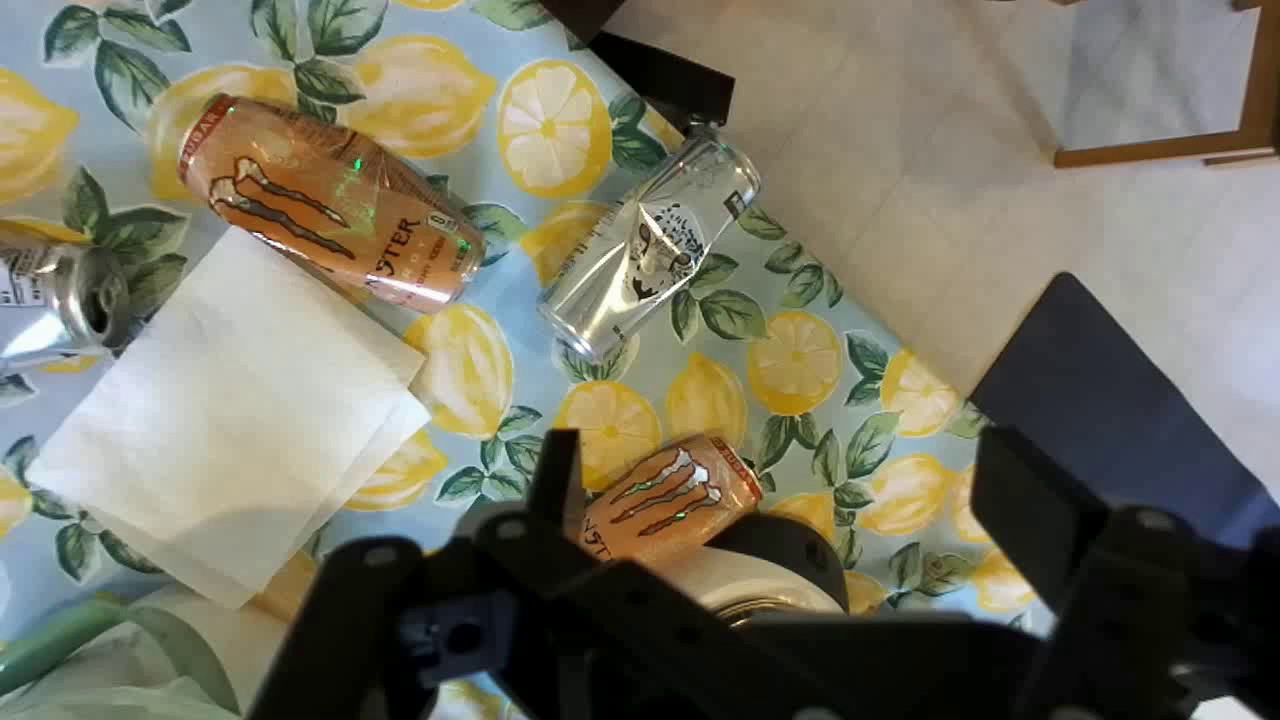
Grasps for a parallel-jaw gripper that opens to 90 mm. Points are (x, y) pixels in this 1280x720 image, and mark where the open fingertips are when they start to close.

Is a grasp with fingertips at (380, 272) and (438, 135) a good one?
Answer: No

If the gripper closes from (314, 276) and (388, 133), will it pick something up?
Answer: Yes

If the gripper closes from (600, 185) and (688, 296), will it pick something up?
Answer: Yes

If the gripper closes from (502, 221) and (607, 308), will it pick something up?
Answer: No

